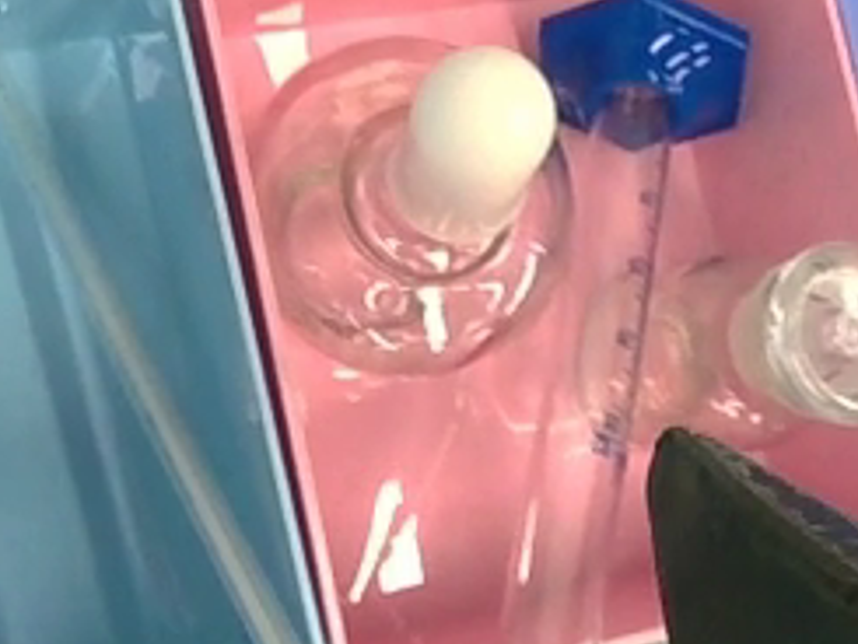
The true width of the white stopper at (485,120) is 2.5cm.
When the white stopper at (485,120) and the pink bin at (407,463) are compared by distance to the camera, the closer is the white stopper.
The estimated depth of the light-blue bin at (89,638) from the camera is 33.0cm.
